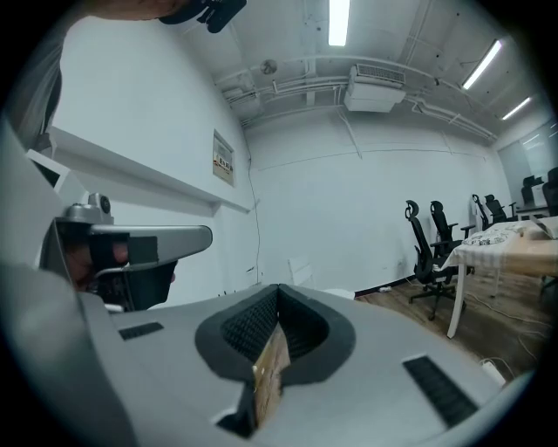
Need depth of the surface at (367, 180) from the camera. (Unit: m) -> Approximately 1.62m.
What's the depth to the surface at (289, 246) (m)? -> Roughly 1.75m from the viewpoint.
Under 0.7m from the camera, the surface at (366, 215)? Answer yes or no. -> no
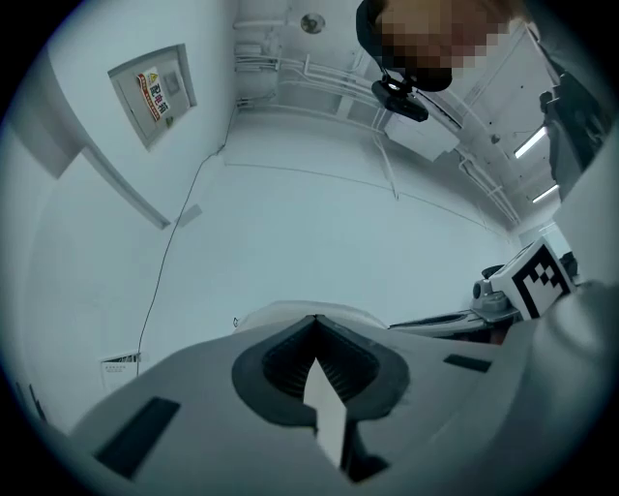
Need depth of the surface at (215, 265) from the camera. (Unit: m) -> Approximately 0.74m.
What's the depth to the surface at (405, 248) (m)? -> Roughly 1.06m from the viewpoint.
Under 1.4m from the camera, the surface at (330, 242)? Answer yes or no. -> yes
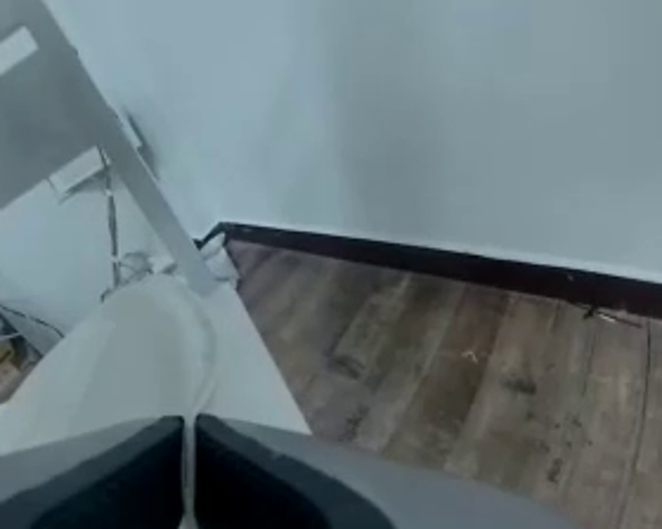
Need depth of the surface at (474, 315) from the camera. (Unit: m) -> Approximately 0.75m.
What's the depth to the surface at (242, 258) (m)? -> Roughly 1.12m from the viewpoint.
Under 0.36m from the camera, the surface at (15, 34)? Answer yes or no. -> yes
